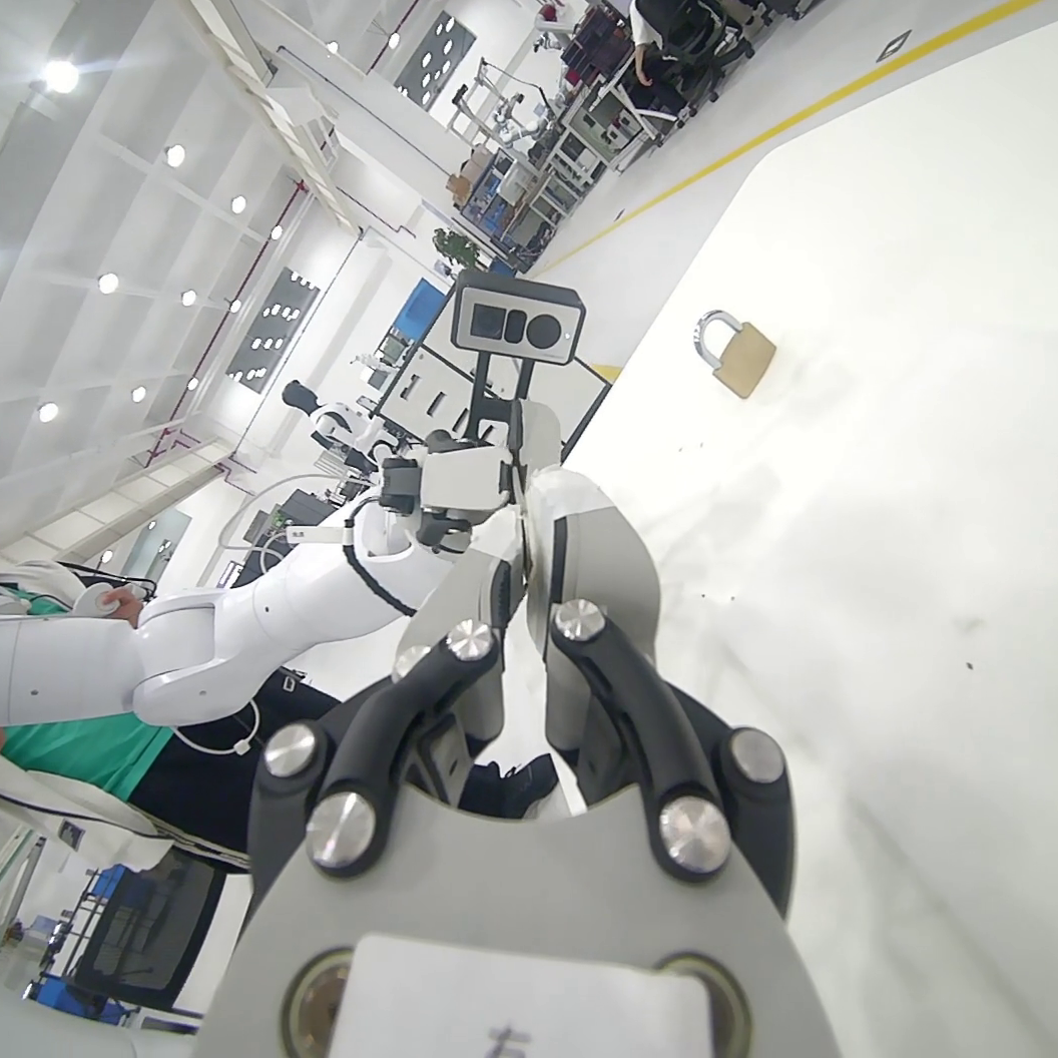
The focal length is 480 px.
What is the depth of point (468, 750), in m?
0.087
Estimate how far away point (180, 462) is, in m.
5.900
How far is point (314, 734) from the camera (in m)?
0.070
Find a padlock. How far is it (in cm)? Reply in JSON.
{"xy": [742, 365], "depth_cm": 35.6}
